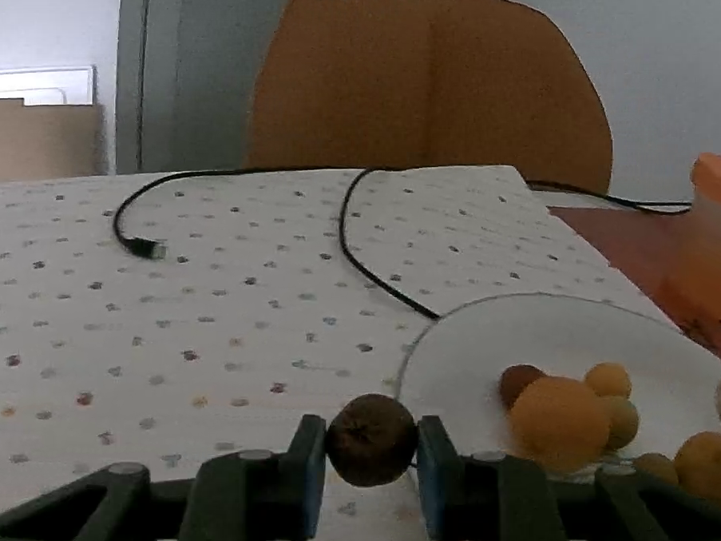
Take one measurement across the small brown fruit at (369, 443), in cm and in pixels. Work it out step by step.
Actual size ≈ 2.2 cm
Edges: (339, 474), (405, 408)
Size in the image = √((405 − 339)² + (474 − 408)²) = 93 px
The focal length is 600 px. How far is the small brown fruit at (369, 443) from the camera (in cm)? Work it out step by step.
Depth = focal length × actual size ÷ size in the image = 600 × 2.2 ÷ 93 = 14.2 cm
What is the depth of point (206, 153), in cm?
158.3
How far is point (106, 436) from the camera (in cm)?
22.3
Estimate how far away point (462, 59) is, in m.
0.69
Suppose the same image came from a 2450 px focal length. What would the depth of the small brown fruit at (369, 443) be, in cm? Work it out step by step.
Depth = focal length × actual size ÷ size in the image = 2450 × 2.2 ÷ 93 = 58.0 cm
